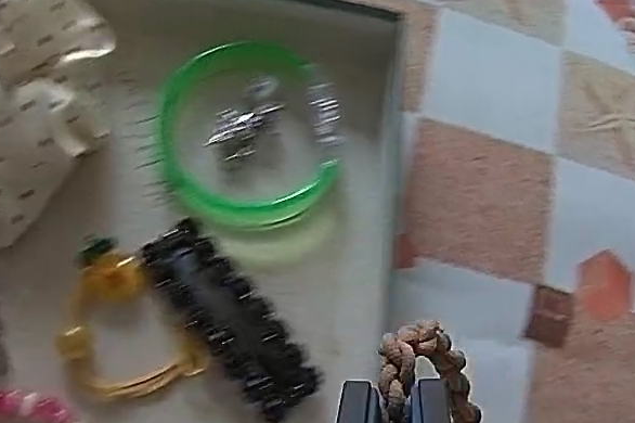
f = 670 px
**Question:** With the camera held level facing north, which way from centre lies the white scrunchie, west or east?
**Answer:** west

**Question:** Suppose the white scrunchie and the black hair clip swapped spots. In the image, which side of the white scrunchie would the black hair clip then be on: left or right?
**Answer:** left

**Question:** Suppose the image is mirrored top-to-bottom; is the black hair clip then positioned lower in it than the white scrunchie?
**Answer:** no

